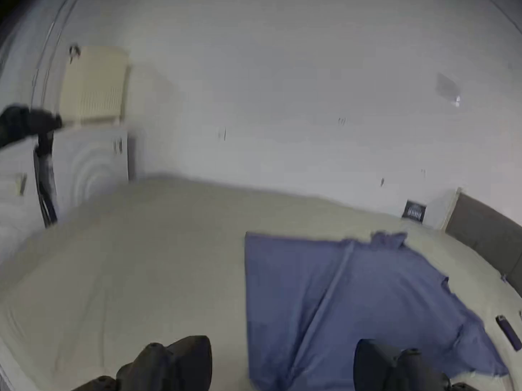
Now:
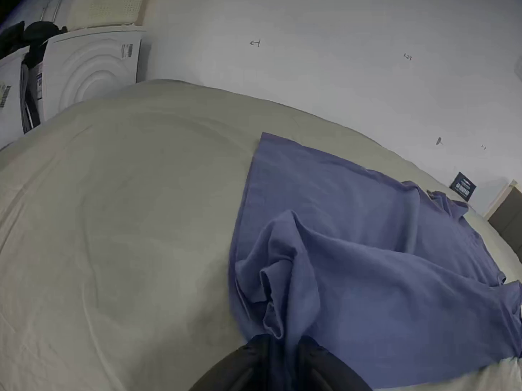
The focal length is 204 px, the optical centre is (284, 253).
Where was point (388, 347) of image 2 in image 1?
[330, 332]
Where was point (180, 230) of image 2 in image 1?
[226, 299]
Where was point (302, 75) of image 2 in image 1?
[263, 160]
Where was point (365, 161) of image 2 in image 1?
[318, 229]
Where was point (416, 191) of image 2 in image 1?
[352, 243]
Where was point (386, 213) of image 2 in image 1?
[328, 268]
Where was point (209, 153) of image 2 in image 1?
[222, 255]
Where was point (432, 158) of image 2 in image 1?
[380, 198]
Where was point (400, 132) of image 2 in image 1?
[348, 186]
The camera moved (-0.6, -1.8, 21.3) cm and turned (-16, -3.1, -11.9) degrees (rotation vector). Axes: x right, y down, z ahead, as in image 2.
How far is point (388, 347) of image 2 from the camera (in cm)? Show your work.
In image 1: (330, 332)
Lens distortion: too large to triangulate
Estimated depth ≈ 14.0 cm
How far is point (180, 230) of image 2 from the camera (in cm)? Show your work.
In image 1: (226, 299)
Lens distortion: too large to triangulate
Estimated depth ≈ 15.1 cm
